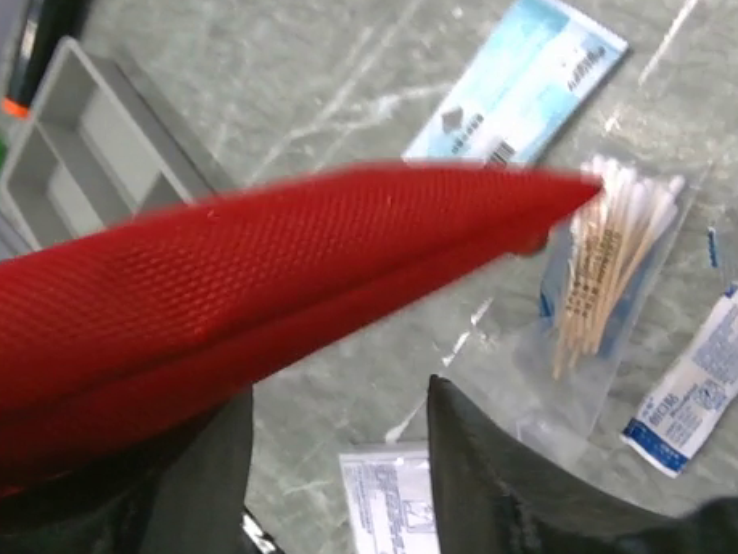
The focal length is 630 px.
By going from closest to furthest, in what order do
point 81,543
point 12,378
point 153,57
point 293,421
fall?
point 81,543 < point 12,378 < point 293,421 < point 153,57

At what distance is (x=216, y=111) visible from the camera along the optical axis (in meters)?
0.426

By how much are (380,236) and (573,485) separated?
1.74 inches

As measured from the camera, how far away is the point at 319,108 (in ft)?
1.245

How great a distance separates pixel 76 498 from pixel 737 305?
260 mm

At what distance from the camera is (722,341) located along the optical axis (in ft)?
0.847

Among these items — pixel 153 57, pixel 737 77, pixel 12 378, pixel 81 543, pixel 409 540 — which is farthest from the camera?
pixel 153 57

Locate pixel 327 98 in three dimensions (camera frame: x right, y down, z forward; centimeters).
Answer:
(-2.5, -10.4, 37.7)

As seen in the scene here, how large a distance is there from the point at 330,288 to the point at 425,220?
0.70 inches

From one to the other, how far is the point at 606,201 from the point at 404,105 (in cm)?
12.5

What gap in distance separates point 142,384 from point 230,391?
0.016m

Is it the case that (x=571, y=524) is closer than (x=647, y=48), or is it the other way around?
(x=571, y=524)

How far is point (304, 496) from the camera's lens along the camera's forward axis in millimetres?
382

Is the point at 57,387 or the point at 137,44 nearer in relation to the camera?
the point at 57,387

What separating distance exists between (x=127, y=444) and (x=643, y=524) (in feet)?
0.240

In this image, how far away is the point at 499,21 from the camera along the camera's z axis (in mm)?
321

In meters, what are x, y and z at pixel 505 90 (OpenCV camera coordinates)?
(0.066, -0.090, 0.311)

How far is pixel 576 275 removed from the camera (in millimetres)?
293

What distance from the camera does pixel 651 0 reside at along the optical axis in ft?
0.929

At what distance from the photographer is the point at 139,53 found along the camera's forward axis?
1.540 ft

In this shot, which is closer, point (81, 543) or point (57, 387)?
point (81, 543)

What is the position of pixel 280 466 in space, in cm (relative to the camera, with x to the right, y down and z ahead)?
(-5.6, 12.0, 39.3)

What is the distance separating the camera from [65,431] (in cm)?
8.8
